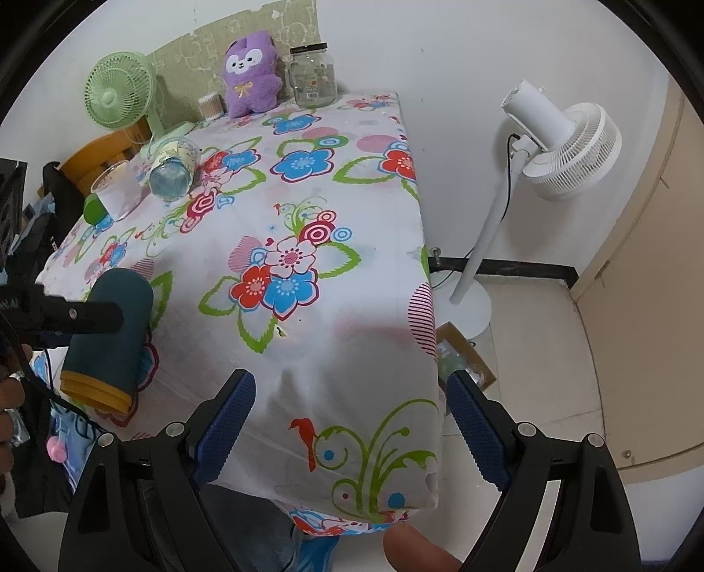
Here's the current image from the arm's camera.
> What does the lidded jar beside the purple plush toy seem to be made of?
The jar seems to be made of clear glass or plastic.
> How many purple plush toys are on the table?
One purple plush toy.
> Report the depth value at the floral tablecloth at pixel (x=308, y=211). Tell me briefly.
The camera is 23.6 centimetres from the floral tablecloth at pixel (x=308, y=211).
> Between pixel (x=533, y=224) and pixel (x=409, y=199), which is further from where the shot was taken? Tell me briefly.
Pixel (x=533, y=224) is farther.
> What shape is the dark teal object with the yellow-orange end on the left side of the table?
It is roughly cylindrical.
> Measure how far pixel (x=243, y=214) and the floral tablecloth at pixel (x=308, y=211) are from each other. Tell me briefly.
The distance is about 7.1 centimetres.
